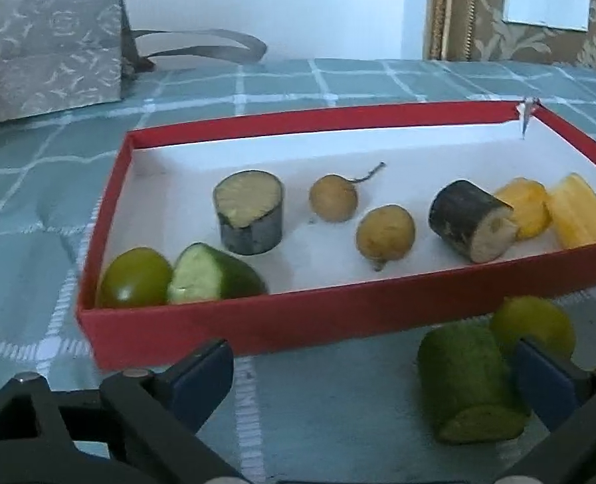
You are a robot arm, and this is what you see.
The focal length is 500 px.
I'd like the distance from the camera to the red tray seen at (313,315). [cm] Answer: 19.1 cm
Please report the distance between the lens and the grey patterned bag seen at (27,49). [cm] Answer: 42.9 cm
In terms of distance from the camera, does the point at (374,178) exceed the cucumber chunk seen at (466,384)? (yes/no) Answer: yes
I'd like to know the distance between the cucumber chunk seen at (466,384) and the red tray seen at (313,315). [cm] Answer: 6.6 cm
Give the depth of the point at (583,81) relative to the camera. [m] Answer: 0.586 m
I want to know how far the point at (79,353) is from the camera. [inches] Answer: 7.9 in
